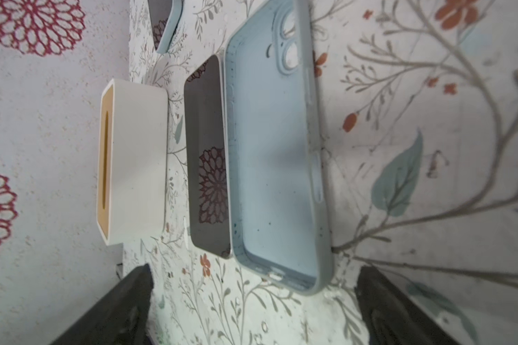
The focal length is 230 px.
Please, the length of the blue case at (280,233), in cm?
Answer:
15.8 centimetres
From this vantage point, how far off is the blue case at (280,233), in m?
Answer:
0.137 metres
